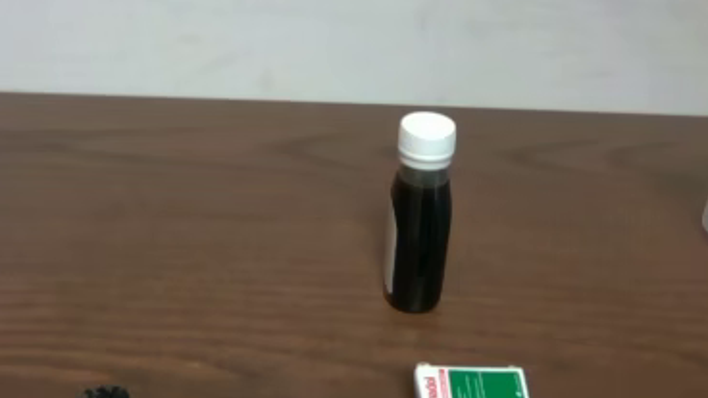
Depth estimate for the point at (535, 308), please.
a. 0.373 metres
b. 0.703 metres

a. 0.373 metres

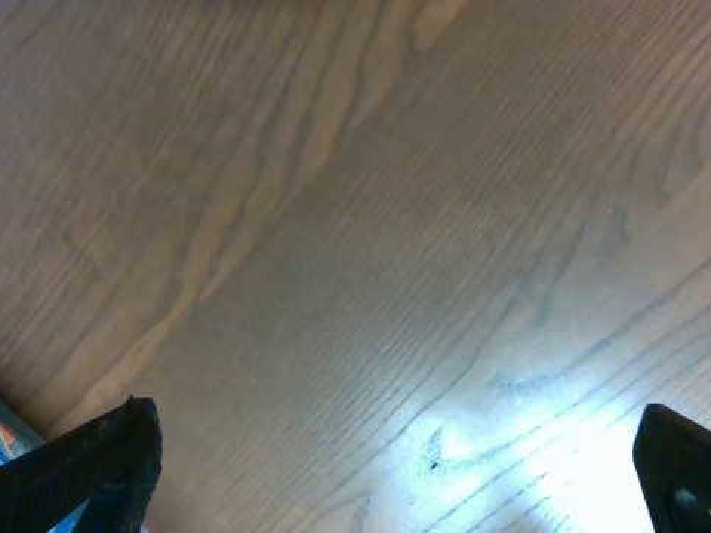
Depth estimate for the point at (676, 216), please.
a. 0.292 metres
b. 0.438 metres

a. 0.292 metres

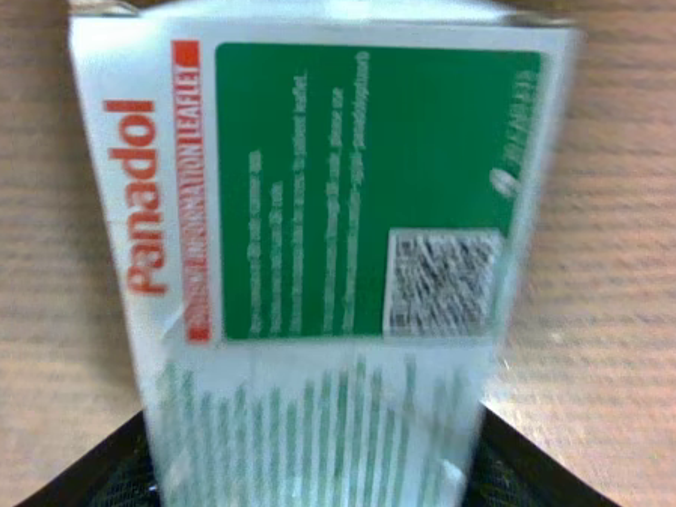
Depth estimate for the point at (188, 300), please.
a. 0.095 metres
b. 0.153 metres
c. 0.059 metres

c. 0.059 metres

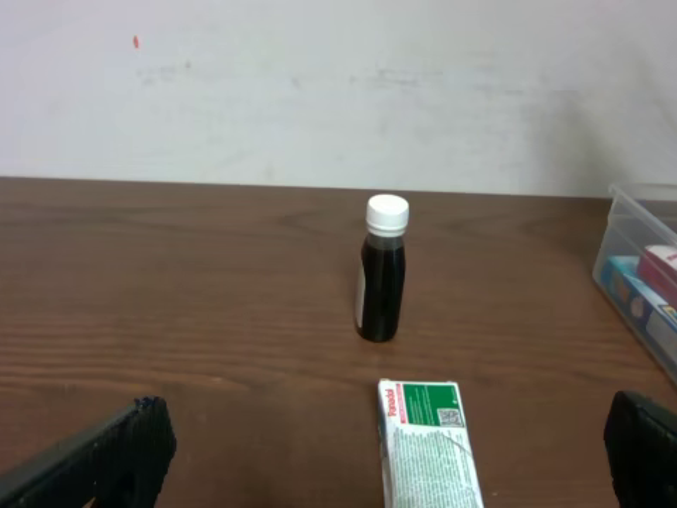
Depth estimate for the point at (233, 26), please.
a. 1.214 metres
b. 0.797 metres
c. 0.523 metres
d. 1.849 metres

c. 0.523 metres

